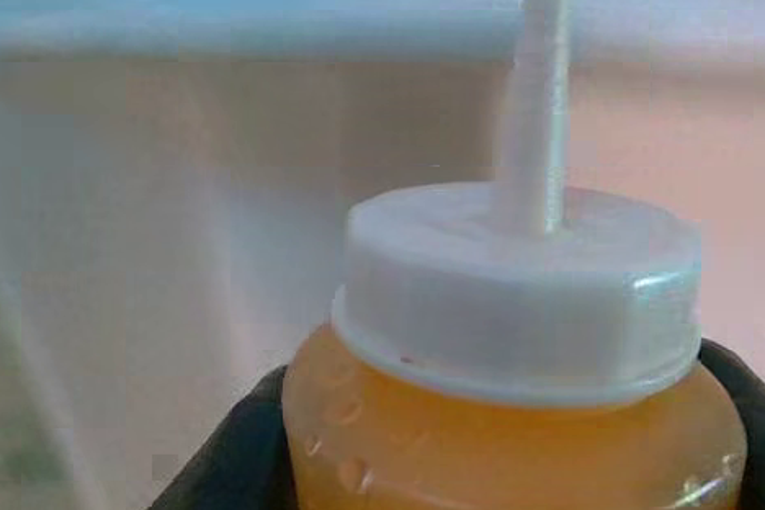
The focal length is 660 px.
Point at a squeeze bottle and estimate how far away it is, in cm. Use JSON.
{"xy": [451, 465], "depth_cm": 5.6}
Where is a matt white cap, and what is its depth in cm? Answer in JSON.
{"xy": [522, 288], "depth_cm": 5.4}
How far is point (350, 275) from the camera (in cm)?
6.2
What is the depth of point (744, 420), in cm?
6.7
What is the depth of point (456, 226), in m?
0.061
